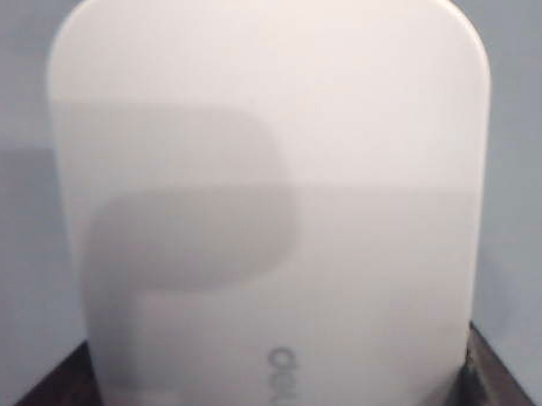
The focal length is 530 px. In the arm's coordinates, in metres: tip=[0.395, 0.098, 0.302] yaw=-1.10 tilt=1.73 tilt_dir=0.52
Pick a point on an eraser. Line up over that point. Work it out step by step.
Eraser: at (271, 190)
Going straight down, the gripper lands at: (290, 336)
Offset right in the image ≈ -0.010 m
Offset up in the image ≈ -0.003 m
Image right, in the arm's axes = (cos(yaw), sin(yaw)) = (cos(-1.10), sin(-1.10)) = (0.454, -0.891)
Image up, in the arm's axes = (-sin(yaw), cos(yaw)) = (0.891, 0.454)
Move = offset right * image right + offset up * image up = -0.010 * (0.454, -0.891) + (-0.003) * (0.891, 0.454) = (-0.007, 0.008) m
Target = tip + move = (0.395, 0.098) + (-0.007, 0.008) = (0.388, 0.106) m
Distance to move = sqrt((-0.007)^2 + 0.008^2) = 0.011 m
Lined up to begin with (within 0.02 m)? 0.011 < 0.02, so yes
